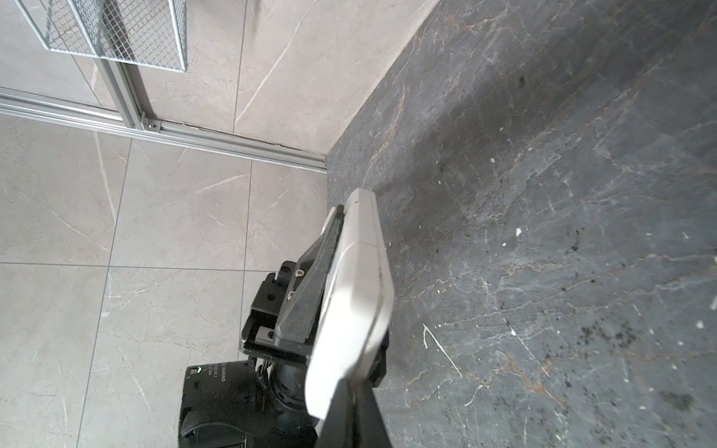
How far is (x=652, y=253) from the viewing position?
0.169 metres

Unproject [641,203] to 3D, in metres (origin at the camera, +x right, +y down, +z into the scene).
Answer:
(0.169, -0.011, 0.175)

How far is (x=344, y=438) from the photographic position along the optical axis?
6.7cm

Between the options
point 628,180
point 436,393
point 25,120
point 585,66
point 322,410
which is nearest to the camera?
point 322,410

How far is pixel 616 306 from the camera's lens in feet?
0.594

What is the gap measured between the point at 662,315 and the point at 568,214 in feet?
0.245

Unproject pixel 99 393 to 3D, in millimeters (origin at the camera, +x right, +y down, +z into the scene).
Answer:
(-470, 288, 514)

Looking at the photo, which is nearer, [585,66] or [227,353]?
[585,66]

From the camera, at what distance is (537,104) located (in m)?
0.239

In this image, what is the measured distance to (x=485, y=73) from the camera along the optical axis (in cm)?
29.1

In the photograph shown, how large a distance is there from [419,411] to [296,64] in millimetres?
526

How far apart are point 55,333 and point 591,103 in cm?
81.2

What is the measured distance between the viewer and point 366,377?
0.300 ft

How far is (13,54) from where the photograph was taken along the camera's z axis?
46.2 cm

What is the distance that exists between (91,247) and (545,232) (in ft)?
2.447

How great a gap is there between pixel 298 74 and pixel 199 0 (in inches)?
6.80

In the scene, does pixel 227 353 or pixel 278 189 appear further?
pixel 278 189

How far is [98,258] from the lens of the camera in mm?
559

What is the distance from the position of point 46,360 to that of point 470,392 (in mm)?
693

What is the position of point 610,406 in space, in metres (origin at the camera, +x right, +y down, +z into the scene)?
(0.155, 0.105, 0.178)

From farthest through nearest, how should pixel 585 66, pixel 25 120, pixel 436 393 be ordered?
1. pixel 25 120
2. pixel 436 393
3. pixel 585 66

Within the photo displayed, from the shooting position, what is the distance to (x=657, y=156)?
0.170 meters

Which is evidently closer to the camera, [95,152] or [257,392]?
[257,392]
